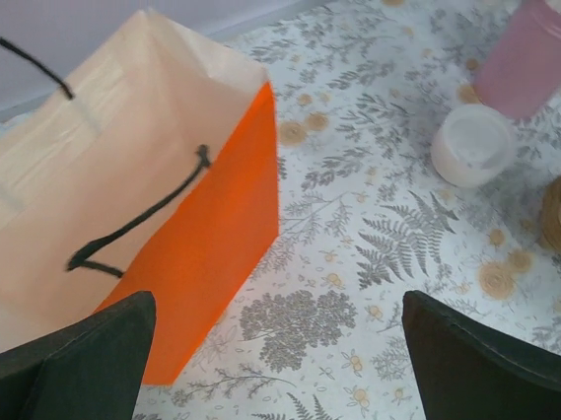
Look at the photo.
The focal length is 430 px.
What forward distance along the gripper's pointing direction separates the fingertips from the orange paper bag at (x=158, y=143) (inches)? No need to be exact. Don't use digits.
Answer:
nine inches
How far are the pincers' tips from the white plastic lid at (x=471, y=148) (inches)? No need to be exact. Don't use digits.
Answer:
eighteen inches
Identify whether the orange paper bag is left or right of the gripper in the image.
Answer:
left
